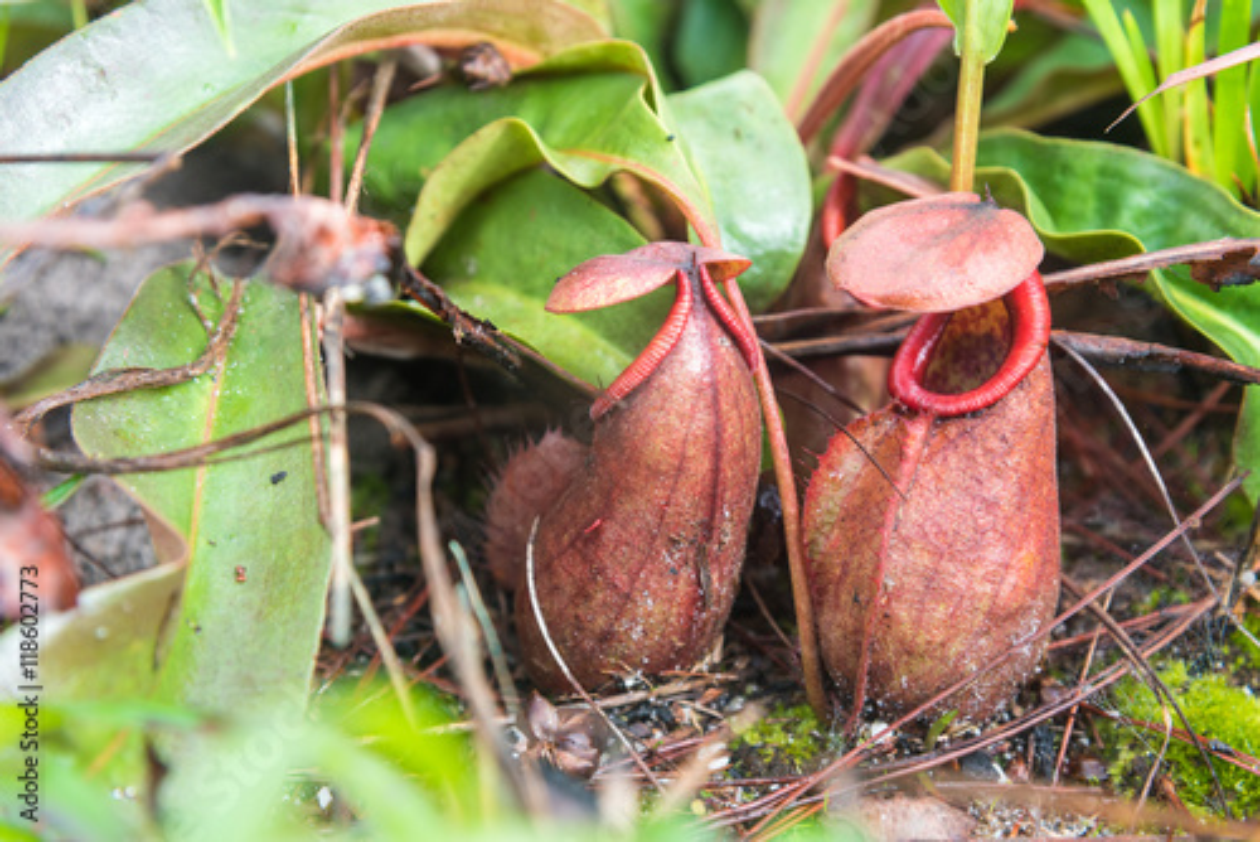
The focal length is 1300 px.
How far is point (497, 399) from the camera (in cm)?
35.6
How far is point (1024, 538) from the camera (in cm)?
25.7
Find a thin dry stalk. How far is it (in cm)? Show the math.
Position in the image: (338, 472)
Edges: (333, 291), (341, 646)
Size in the image = √((341 − 333)² + (646 − 291)²) = 355 px
Actual size ≈ 6.0 cm
Depth = focal length × actual size / size in the image = 1300 × 6.0 / 355 = 22.0 cm
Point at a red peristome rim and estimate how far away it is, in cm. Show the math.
Position in the image: (1001, 381)
Edges: (893, 397), (1049, 316)
Size in the image = √((1049 − 893)² + (397 − 316)²) = 176 px
Actual size ≈ 3.4 cm
Depth = focal length × actual size / size in the image = 1300 × 3.4 / 176 = 25.1 cm
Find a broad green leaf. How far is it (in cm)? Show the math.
Position in the image: (225, 497)
Edges: (185, 265), (260, 704)
Size in the image = √((260 − 185)² + (704 − 265)²) = 445 px
Actual size ≈ 8.7 cm
Depth = focal length × actual size / size in the image = 1300 × 8.7 / 445 = 25.4 cm
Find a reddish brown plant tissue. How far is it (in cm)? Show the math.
Position in the image: (943, 520)
Edges: (903, 712), (989, 213)
Size in the image = √((989 − 903)² + (712 − 213)²) = 506 px
Actual size ≈ 10.1 cm
Depth = focal length × actual size / size in the image = 1300 × 10.1 / 506 = 25.9 cm
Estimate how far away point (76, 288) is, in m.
0.36
